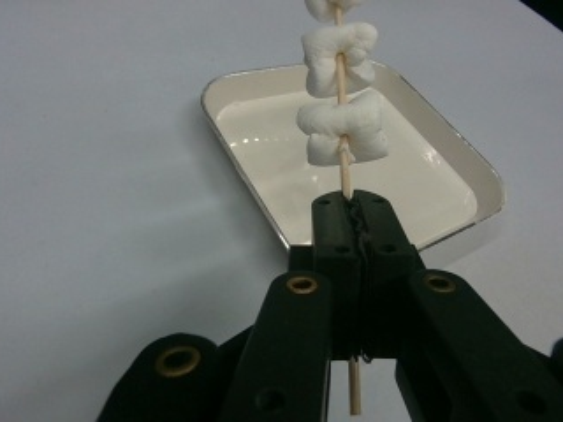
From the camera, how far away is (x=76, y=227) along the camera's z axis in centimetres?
18.0

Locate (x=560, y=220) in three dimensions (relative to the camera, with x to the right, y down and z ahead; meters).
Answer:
(0.188, 0.007, 0.242)

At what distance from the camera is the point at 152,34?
0.280 metres

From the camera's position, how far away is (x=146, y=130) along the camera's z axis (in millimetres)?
223

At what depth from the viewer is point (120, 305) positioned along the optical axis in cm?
16.2

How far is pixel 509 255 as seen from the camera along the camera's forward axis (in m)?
0.215

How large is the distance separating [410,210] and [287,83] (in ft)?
0.391

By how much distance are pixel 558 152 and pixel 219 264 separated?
284mm

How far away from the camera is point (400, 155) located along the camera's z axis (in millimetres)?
248

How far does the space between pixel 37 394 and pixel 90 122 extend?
14.0 centimetres

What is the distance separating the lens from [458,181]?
24.3 cm

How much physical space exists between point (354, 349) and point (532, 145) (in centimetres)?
28.9

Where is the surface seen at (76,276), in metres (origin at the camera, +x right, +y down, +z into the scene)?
(-0.085, 0.028, 0.166)

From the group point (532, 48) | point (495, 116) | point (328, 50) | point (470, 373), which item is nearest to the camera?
point (470, 373)

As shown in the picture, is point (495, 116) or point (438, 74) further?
point (438, 74)

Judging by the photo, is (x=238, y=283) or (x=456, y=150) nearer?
(x=238, y=283)

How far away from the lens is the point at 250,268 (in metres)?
0.182
